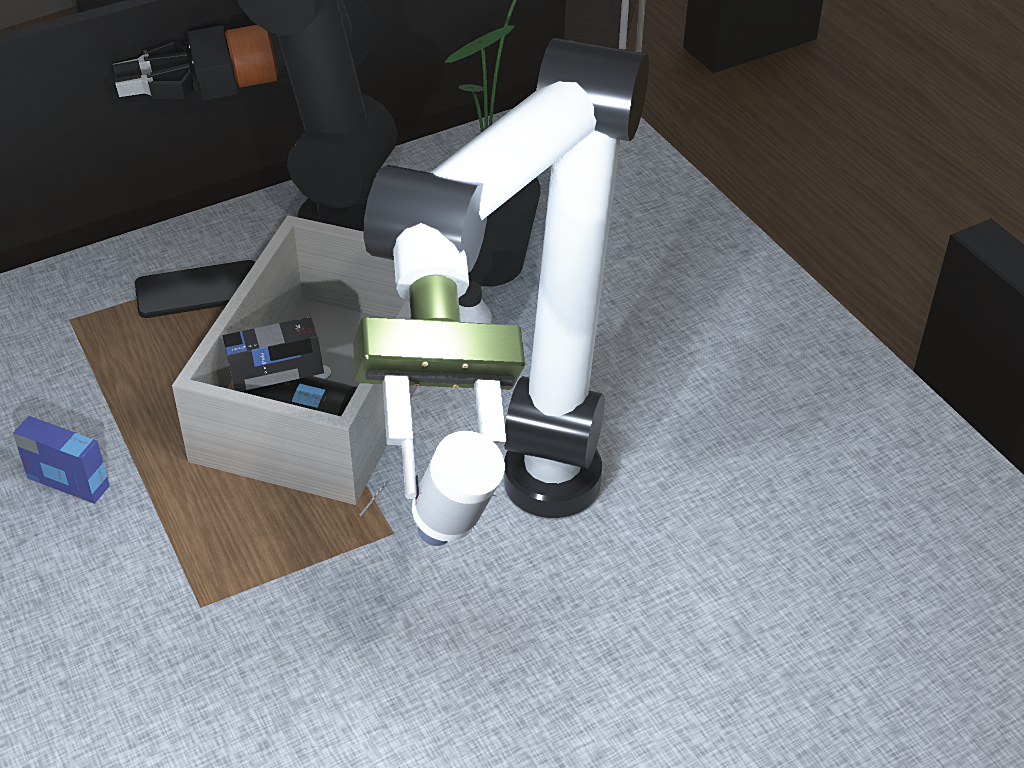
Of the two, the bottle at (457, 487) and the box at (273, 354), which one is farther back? the box
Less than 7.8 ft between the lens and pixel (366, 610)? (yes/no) yes
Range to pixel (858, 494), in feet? 5.5 ft
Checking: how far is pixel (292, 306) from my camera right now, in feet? 6.1 ft
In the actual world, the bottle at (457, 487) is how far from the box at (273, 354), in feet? 1.8 ft
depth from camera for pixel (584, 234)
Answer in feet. 4.8 ft
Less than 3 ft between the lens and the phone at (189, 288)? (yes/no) no
